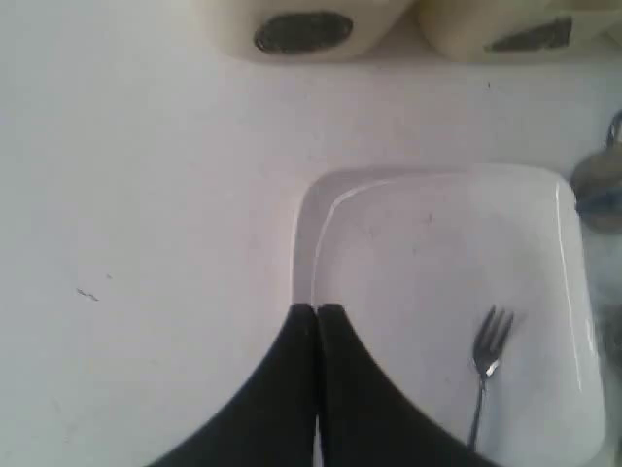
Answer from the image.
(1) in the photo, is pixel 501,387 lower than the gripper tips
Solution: Yep.
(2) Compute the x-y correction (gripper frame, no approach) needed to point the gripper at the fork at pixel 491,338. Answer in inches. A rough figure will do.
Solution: Aligning the claw with the fork at pixel 491,338 in the gripper frame takes 5 in to the right and 6 in down.
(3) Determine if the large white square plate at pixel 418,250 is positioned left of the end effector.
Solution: Nope
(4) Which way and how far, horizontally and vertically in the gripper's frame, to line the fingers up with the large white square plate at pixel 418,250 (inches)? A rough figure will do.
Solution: It's 3 in to the right and 3 in down.
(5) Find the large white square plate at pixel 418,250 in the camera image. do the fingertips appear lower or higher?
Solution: In the camera image, the fingertips appear lower than the large white square plate at pixel 418,250.
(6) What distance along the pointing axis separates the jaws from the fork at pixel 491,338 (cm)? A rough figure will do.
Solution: Still 20 cm.
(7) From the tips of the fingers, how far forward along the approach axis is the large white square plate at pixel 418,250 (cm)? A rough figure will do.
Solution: 23 cm forward.
